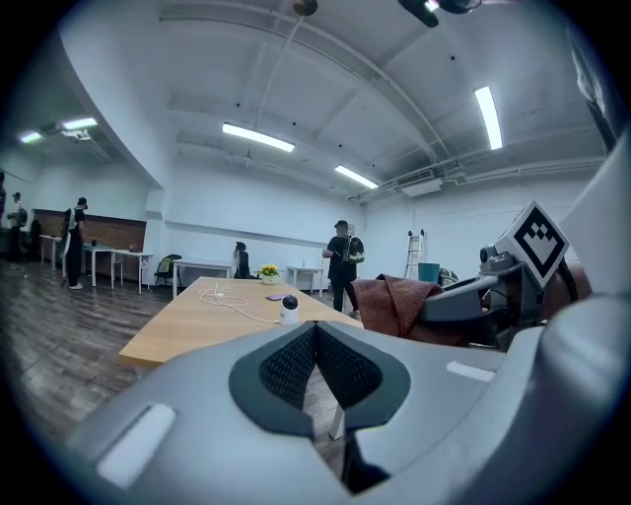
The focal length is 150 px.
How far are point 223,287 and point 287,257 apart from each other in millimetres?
2892

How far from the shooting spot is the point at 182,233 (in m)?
2.598

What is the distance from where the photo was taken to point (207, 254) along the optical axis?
2886 mm

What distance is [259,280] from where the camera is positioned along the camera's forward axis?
1381 mm

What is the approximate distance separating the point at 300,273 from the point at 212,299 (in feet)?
10.779

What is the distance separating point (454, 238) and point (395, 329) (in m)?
4.041

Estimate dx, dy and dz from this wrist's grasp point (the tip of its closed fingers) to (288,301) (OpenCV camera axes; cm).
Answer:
(-10.8, 14.5, 43.3)

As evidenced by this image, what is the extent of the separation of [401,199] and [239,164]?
4531mm

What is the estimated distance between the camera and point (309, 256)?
413.9 centimetres

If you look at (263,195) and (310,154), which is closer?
(310,154)

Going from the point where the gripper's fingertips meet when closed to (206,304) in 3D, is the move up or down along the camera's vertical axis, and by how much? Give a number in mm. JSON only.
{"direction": "down", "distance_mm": 209}

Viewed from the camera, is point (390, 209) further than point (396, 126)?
Yes

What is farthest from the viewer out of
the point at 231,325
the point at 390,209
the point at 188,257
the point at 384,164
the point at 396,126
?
the point at 390,209

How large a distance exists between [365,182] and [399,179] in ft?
3.134

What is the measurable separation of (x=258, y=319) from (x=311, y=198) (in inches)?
154.65

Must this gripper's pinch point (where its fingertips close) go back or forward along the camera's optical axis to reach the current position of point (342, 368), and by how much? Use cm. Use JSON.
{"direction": "back", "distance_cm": 3.0}

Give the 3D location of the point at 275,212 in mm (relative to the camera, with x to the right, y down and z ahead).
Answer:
(-975, -912, 3591)

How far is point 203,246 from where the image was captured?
2.837 meters

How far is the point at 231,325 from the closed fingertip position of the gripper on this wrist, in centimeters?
50.9

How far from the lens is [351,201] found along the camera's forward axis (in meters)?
4.853

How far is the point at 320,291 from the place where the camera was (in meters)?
3.640

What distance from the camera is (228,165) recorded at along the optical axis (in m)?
2.945

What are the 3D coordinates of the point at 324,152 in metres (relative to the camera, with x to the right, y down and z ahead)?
(0.208, -1.986, 2.741)

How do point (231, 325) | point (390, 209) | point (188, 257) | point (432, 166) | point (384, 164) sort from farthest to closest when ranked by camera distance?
point (390, 209)
point (384, 164)
point (188, 257)
point (432, 166)
point (231, 325)

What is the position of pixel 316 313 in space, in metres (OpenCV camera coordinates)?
(0.011, 0.312, 0.690)

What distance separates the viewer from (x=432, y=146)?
216.2cm

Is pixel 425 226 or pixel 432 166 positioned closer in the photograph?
pixel 432 166
